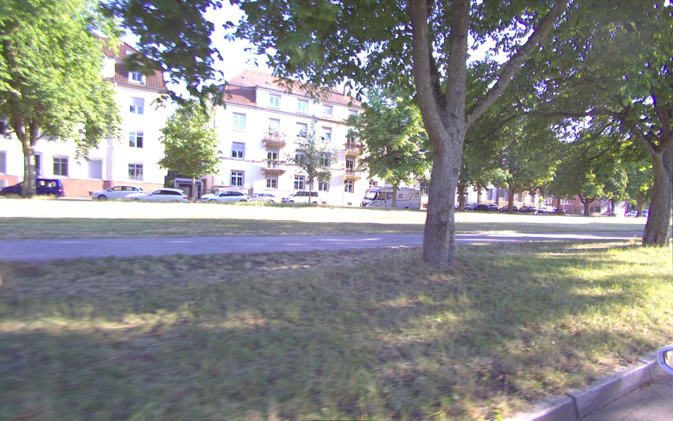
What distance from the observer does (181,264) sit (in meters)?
5.51

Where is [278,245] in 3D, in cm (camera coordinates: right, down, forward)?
(-135, 70, 772)

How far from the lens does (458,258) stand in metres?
7.05

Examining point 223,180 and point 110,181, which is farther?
point 223,180

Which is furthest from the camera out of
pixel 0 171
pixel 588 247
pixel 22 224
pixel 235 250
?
pixel 0 171

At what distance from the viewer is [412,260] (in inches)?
253

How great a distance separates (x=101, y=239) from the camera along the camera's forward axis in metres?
7.24

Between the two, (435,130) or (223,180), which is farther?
(223,180)

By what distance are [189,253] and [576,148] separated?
1805 centimetres

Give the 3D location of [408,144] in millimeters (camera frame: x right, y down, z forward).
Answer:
(6761, -6390, 33445)

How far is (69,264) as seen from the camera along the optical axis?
4998 mm

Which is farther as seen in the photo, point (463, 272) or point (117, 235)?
point (117, 235)

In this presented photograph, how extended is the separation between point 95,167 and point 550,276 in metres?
40.7

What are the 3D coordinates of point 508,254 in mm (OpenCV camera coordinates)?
(3943, 940, 8055)

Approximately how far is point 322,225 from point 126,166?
31267 millimetres

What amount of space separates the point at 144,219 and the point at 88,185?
28.8m

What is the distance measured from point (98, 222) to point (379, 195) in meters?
31.6

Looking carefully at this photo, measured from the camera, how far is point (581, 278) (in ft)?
20.9

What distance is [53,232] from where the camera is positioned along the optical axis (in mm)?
7958

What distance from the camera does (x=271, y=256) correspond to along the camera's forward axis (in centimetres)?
638

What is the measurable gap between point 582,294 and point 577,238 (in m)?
9.11

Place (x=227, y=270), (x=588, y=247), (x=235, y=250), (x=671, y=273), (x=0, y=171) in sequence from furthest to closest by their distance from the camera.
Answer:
1. (x=0, y=171)
2. (x=588, y=247)
3. (x=671, y=273)
4. (x=235, y=250)
5. (x=227, y=270)

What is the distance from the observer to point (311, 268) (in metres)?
5.85
